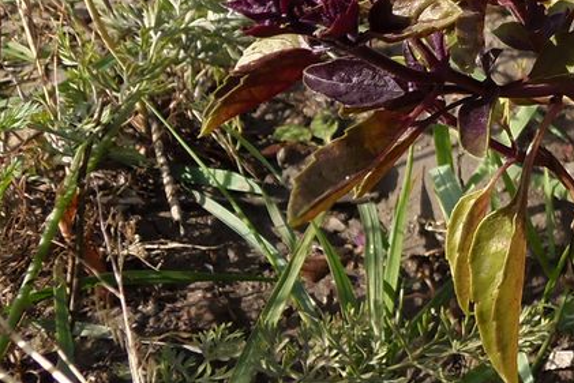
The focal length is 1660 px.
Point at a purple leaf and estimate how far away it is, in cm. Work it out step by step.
Location: (356, 82)
Edge pixels: (304, 75), (409, 90)
Size in the image = √((409 - 304)² + (90 - 75)²) = 106 px
Actual size ≈ 3.0 cm
Depth = focal length · actual size / size in the image = 1660 · 3.0 / 106 = 47.0 cm
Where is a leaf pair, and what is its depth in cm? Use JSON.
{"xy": [491, 273], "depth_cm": 50.6}
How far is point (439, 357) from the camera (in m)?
0.64
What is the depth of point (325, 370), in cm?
64.2
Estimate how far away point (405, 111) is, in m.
0.49
